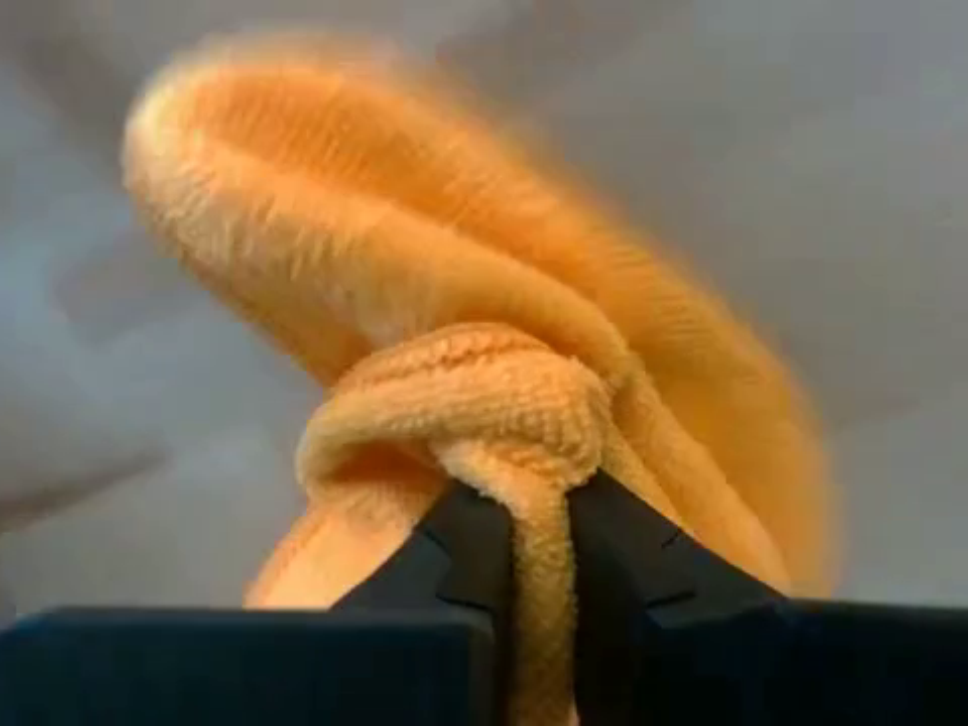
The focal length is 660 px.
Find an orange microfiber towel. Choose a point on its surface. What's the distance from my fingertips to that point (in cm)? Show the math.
Where the fingertips would meet: pixel (532, 483), depth ≈ 11.0 cm
Orange microfiber towel: pixel (529, 359), depth ≈ 9.4 cm
Ahead = object depth - fingertip depth = 9.4 - 11.0 = -1.6 cm
Right of the fingertips ≈ -0.2 cm
Down from the fingertips ≈ -2.0 cm
Distance = √(ahead² + right² + down²) = √((-1.6)² + (-0.2)² + (-2.0)²) = 2.6 cm
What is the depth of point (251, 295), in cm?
10.2
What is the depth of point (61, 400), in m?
0.139
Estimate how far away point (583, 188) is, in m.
0.107
